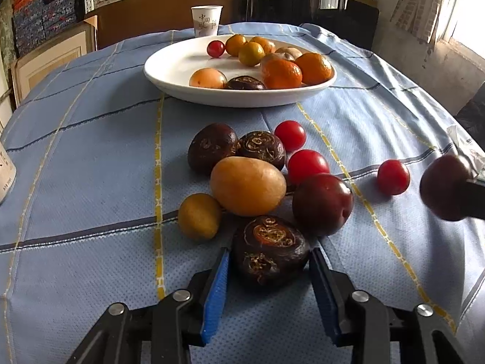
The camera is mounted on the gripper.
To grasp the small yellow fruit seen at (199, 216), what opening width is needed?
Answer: Looks like 27 mm.
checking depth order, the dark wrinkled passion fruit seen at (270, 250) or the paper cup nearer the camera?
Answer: Pretty sure it's the dark wrinkled passion fruit.
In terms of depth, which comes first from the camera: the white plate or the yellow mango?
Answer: It's the yellow mango.
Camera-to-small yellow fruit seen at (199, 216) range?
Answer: Its depth is about 122 mm.
